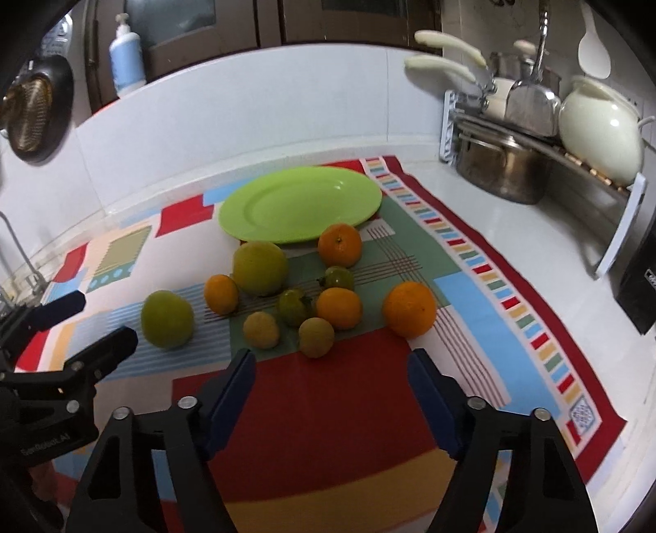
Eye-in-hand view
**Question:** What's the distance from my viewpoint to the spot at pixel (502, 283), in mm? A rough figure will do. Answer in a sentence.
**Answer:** The scene depth at the spot at pixel (502, 283) is 217 mm.

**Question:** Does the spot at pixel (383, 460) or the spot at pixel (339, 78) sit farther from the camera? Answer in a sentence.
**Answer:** Of the pair the spot at pixel (383, 460) and the spot at pixel (339, 78), the one farther out is the spot at pixel (339, 78).

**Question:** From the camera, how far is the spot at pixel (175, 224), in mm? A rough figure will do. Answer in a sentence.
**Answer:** Measured from the camera, the spot at pixel (175, 224) is 344 mm away.

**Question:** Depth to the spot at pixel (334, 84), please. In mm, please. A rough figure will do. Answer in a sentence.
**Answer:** From the look of it, the spot at pixel (334, 84) is 338 mm from the camera.

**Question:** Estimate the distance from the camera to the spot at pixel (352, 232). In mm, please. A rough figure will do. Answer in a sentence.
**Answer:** From the lens, the spot at pixel (352, 232) is about 228 mm away.

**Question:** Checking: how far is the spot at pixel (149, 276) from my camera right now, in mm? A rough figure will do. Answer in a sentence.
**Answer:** The scene depth at the spot at pixel (149, 276) is 259 mm.

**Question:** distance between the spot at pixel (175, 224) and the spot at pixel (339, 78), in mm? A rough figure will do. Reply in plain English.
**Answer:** Straight-line distance, the spot at pixel (175, 224) to the spot at pixel (339, 78): 371 mm.

